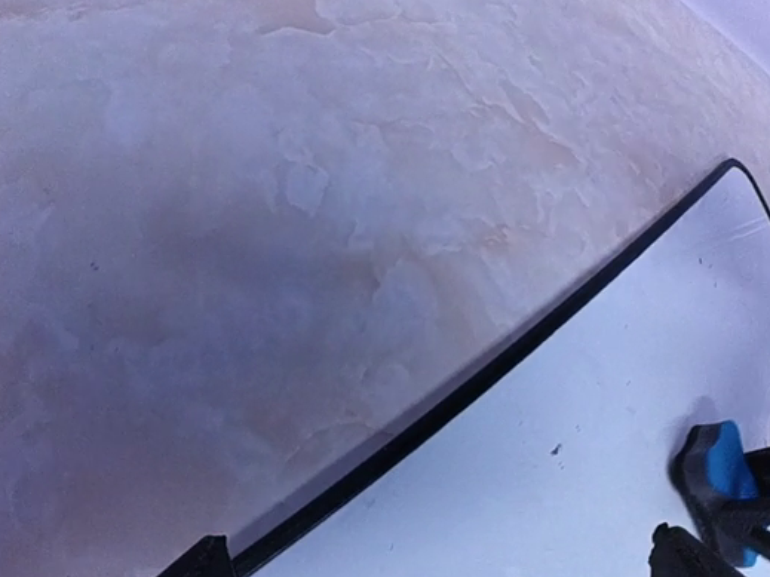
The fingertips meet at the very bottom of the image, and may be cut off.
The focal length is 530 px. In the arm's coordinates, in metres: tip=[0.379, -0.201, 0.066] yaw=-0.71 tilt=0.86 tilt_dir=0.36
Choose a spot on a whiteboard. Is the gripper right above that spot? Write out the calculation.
Whiteboard: pixel (502, 543)
Going straight down, the gripper lands at: (345, 528)
Offset right in the picture ≈ 0.055 m
Offset up in the picture ≈ -0.011 m
Picture right, in the arm's axes = (cos(yaw), sin(yaw)) = (cos(-0.71), sin(-0.71)) = (0.758, -0.652)
Picture up, in the arm's axes = (-sin(yaw), cos(yaw)) = (0.652, 0.758)
Move = offset right · picture right + offset up · picture up = 0.055 · (0.758, -0.652) + (-0.011) · (0.652, 0.758) = (0.035, -0.044) m
Target = tip + move = (0.379, -0.201) + (0.035, -0.044) = (0.414, -0.245) m
Length of the move = √(0.035² + (-0.044)²) = 0.056 m
Lined up (within 0.02 m)? 0.056 ≥ 0.02, so no
